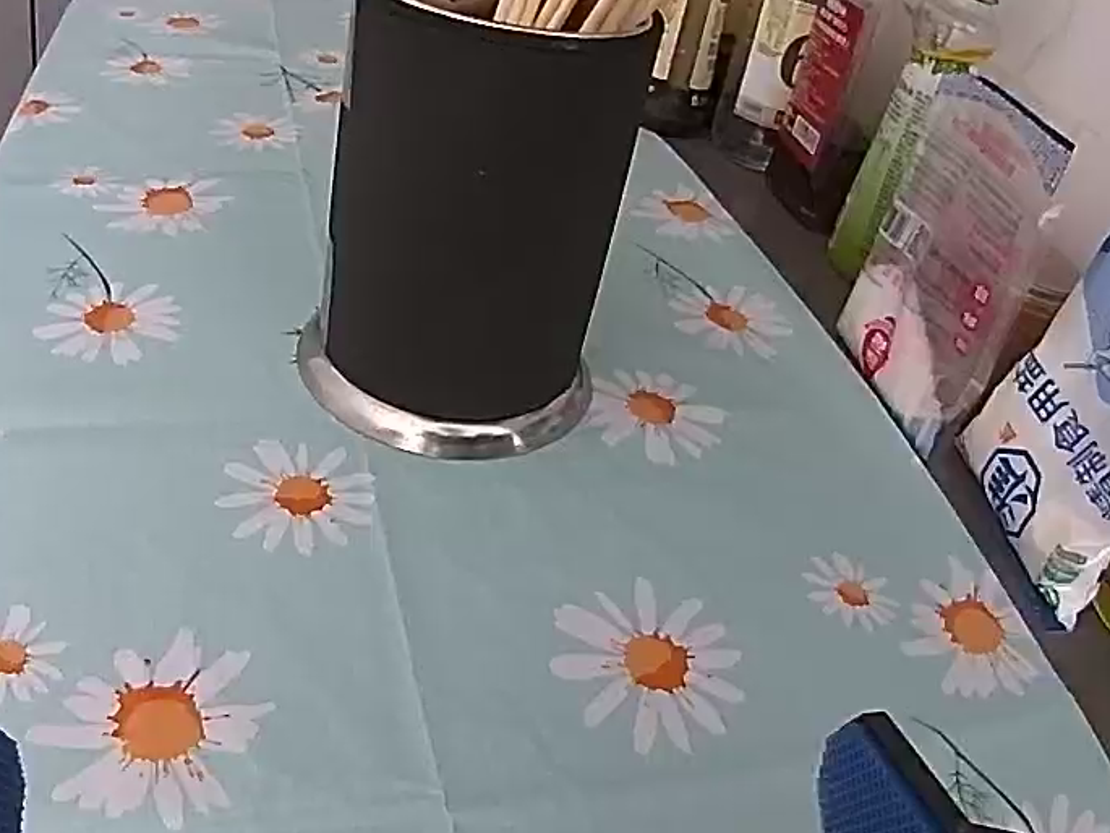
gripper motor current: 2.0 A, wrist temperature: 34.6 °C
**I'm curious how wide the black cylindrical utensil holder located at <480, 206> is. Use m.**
0.100

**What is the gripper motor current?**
It is 2.0 A.

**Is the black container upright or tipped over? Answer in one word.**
Upright

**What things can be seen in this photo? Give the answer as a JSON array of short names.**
["black cylindrical holder with a metal base", "light wooden sticks", "flower-patterned cloth", "bottles", "clear and pink plastic package", "white and blue bag", "blue gripper fingers"]

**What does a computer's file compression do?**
It makes files take up less storage space by encoding their data more efficiently.

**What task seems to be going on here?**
Possibly reaching for the black container

